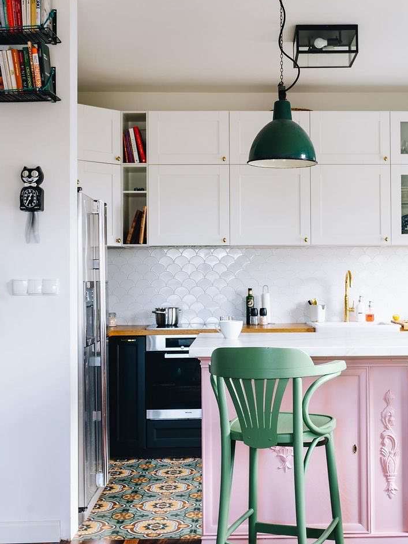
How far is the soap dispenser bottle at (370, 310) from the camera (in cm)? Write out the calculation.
Opposite edges: (369, 301), (369, 322)
Real size ≈ 17.3 cm
Size in pixels = 322 - 301 = 21 px
Focal length ≈ 580 px
Distance = focal length × real size / size in pixels = 580 × 17.3 / 21 = 477.8 cm
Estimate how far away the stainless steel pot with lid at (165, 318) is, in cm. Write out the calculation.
Opposite edges: (152, 313), (179, 313)
Real size ≈ 20.3 cm
Size in pixels = 179 - 152 = 27 px
Distance = focal length × real size / size in pixels = 580 × 20.3 / 27 = 436.1 cm
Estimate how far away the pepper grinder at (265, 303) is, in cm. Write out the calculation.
Opposite edges: (266, 285), (263, 325)
Real size ≈ 33.1 cm
Size in pixels = √((266 - 263)² + (325 - 285)²) = 40 px
Distance = focal length × real size / size in pixels = 580 × 33.1 / 40 = 479.9 cm
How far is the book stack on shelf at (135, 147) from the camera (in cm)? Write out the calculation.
Opposite edges: (134, 125), (135, 163)
Real size ≈ 28.8 cm
Size in pixels = √((135 - 134)² + (163 - 125)²) = 38 px
Distance = focal length × real size / size in pixels = 580 × 28.8 / 38 = 439.6 cm
